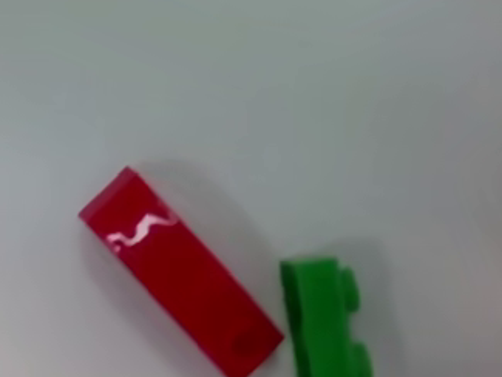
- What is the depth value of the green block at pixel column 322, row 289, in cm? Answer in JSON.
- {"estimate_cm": 19.4}
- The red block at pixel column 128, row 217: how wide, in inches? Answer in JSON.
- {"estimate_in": 0.6}
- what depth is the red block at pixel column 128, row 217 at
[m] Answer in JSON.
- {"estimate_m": 0.195}
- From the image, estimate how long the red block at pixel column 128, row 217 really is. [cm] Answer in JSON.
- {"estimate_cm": 4.8}
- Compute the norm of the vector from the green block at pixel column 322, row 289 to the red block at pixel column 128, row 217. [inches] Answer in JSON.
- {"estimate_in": 1.7}
